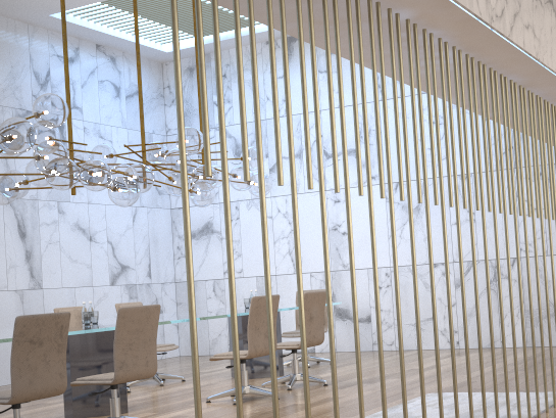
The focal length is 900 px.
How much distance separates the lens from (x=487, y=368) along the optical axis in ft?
32.7

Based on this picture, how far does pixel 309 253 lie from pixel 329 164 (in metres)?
1.43

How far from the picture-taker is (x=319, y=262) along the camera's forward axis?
1405cm

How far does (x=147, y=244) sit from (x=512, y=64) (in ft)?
31.6

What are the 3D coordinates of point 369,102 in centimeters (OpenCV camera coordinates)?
(140, -160, 1374)

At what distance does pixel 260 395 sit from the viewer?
865 centimetres

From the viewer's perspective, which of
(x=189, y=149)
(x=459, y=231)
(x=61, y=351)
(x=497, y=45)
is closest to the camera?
(x=459, y=231)

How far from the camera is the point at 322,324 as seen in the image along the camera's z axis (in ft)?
31.8

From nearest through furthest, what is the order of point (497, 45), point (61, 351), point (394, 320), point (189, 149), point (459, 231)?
1. point (459, 231)
2. point (497, 45)
3. point (61, 351)
4. point (189, 149)
5. point (394, 320)

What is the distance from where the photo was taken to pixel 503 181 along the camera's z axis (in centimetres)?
611

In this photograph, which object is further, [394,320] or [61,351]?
[394,320]

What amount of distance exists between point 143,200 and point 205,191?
5.63m

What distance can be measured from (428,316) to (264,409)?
18.5ft

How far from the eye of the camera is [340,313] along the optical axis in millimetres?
13828

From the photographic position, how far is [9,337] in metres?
6.55

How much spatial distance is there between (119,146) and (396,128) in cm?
1052

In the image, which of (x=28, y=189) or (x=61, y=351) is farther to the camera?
(x=28, y=189)

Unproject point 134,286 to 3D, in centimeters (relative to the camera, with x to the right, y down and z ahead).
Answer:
(-228, 124, 1457)

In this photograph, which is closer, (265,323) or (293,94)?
(265,323)

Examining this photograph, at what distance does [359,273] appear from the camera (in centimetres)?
1369

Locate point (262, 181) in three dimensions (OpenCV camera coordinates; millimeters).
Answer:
(-56, -103, 3422)

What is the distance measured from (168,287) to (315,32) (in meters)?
10.6

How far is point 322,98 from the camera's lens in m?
14.1
